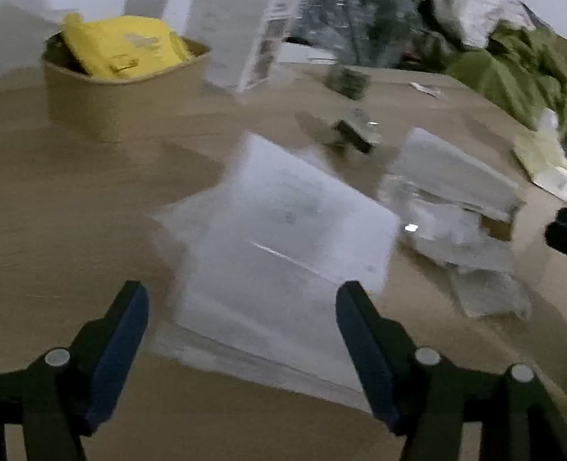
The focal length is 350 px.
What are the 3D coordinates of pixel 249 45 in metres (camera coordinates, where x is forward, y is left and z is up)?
(0.341, 0.034, 0.200)

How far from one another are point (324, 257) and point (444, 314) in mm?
109

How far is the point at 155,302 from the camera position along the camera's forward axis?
17.2 centimetres

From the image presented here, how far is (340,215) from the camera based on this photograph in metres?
0.205

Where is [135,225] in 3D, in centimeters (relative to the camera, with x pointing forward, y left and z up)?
(20.5, 9.2, 0.2)

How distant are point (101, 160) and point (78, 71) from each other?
0.084m

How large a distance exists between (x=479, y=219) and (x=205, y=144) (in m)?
0.245

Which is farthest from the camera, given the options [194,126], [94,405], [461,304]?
[194,126]

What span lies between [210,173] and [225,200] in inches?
4.10

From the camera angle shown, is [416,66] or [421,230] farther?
[416,66]

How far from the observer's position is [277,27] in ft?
1.183

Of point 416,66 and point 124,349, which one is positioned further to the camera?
point 416,66

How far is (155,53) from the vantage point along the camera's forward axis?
27.4cm

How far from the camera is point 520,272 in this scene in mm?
286

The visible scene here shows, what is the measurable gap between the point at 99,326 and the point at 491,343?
247 mm

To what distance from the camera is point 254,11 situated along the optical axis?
31.4cm

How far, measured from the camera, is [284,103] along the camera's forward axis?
0.404 metres

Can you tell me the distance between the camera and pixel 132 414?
12.7cm

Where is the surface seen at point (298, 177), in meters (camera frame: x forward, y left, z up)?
(0.200, -0.009, 0.030)

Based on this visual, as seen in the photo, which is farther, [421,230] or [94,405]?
[421,230]

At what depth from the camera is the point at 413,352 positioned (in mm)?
82

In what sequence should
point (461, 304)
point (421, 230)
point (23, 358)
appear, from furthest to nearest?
1. point (421, 230)
2. point (461, 304)
3. point (23, 358)

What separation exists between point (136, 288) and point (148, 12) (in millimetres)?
658
